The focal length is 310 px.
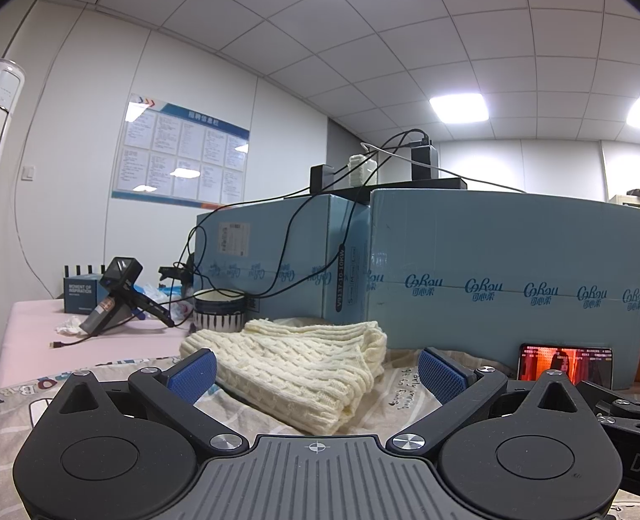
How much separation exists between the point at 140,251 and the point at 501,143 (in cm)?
422.2

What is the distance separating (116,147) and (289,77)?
186.8 centimetres

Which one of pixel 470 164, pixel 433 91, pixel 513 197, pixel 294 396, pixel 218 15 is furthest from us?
pixel 470 164

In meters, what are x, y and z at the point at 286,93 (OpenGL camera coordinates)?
(-0.371, 1.846, -3.104)

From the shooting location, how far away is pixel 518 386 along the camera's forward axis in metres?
0.082

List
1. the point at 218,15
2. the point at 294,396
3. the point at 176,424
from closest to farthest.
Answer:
the point at 176,424
the point at 294,396
the point at 218,15

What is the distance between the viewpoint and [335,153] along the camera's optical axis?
151.97 inches

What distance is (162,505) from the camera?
0.119 ft

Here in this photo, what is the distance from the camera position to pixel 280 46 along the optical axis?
2.267 meters

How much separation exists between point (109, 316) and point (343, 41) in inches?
103.85

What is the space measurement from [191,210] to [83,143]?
41.47 inches

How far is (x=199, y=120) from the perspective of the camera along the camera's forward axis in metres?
2.327

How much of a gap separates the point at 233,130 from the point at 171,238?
3.772ft

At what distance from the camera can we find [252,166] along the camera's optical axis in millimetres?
2832

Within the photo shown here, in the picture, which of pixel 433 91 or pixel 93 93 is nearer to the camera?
pixel 93 93

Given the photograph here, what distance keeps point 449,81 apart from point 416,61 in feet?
1.506

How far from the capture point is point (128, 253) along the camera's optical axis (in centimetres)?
193.5

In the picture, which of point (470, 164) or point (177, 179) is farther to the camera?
point (470, 164)

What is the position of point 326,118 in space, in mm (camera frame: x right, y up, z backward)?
(83, 1793, -3684)

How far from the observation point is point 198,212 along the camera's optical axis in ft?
7.922

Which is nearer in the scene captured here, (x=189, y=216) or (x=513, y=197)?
(x=513, y=197)

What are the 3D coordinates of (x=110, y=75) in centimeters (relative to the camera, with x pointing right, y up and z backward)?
(-154.9, 140.3, -162.3)

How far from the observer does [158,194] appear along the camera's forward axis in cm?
211.0
